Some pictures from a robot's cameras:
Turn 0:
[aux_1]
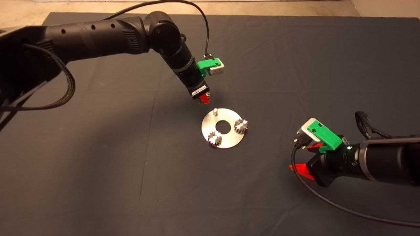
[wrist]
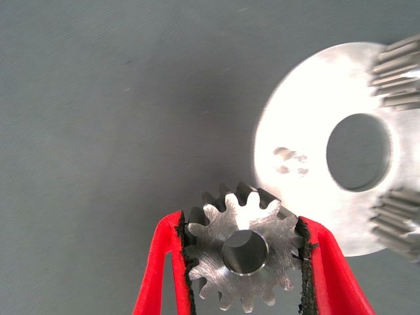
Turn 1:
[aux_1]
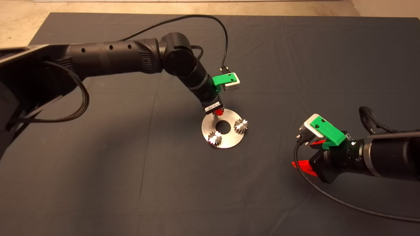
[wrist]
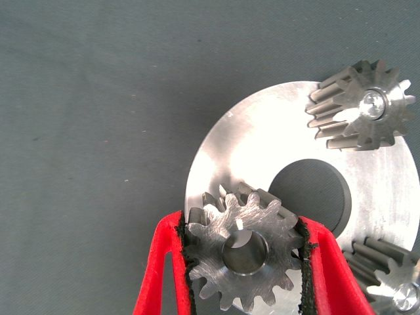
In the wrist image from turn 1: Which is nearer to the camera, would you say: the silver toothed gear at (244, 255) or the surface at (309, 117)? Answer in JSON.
{"answer": "silver toothed gear at (244, 255)"}
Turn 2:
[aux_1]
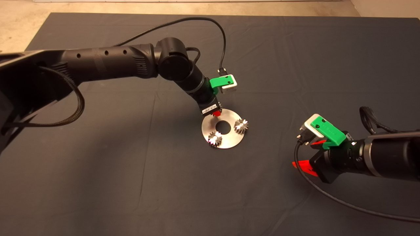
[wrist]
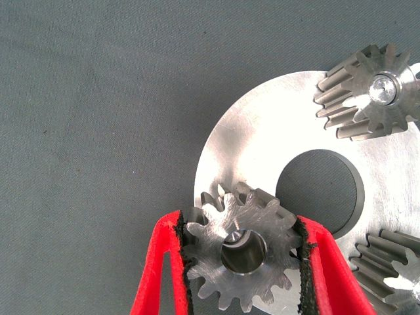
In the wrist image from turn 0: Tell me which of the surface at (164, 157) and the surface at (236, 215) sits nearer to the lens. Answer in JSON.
{"answer": "surface at (236, 215)"}
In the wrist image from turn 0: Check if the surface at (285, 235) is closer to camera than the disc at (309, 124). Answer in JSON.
{"answer": true}
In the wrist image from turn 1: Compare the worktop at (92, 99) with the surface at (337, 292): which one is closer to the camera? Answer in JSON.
{"answer": "surface at (337, 292)"}
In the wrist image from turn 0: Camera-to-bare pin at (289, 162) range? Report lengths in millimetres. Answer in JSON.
{"answer_mm": 153}
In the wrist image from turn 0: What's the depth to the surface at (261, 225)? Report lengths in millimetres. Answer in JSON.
{"answer_mm": 85}
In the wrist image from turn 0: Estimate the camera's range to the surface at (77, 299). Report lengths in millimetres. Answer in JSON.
{"answer_mm": 146}
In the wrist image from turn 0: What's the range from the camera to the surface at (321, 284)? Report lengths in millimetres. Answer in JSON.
{"answer_mm": 70}
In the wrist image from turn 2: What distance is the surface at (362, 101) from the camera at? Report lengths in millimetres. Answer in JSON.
{"answer_mm": 113}
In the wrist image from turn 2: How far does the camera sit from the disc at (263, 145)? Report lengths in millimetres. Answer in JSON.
{"answer_mm": 136}
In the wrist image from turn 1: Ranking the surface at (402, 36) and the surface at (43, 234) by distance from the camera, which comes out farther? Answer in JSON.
{"answer": "surface at (402, 36)"}
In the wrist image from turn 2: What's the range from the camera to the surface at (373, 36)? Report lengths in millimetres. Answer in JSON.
{"answer_mm": 150}
